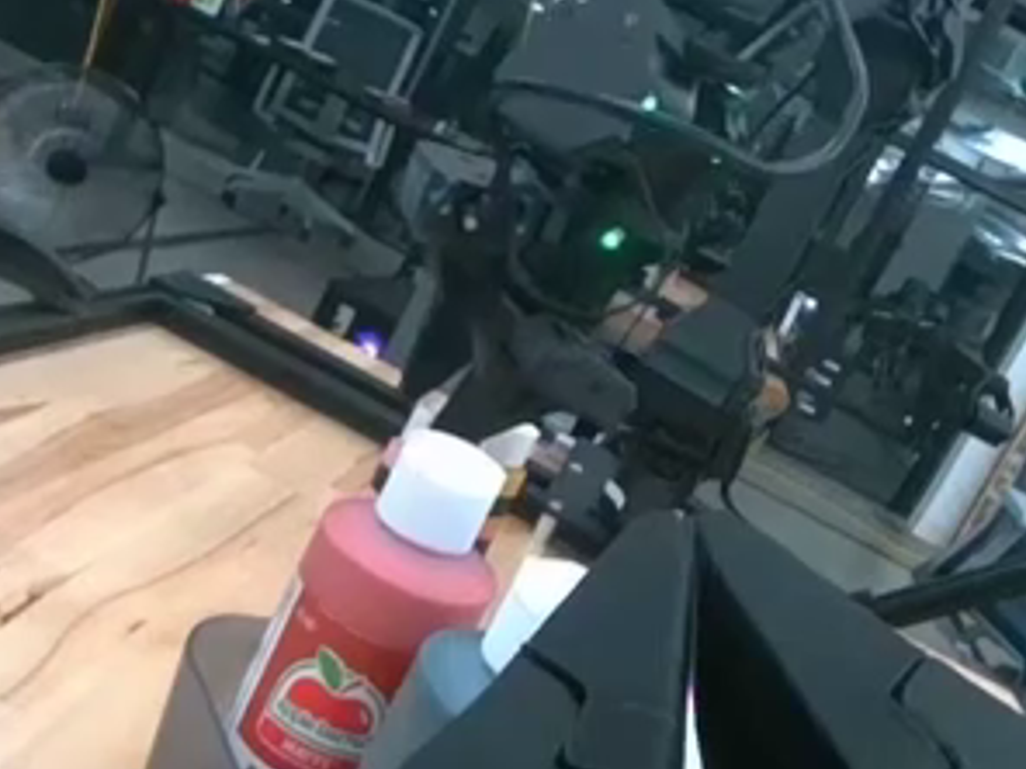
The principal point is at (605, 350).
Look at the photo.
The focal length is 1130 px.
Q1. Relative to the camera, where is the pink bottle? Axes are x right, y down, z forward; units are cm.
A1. (-4.9, 5.5, 26.2)

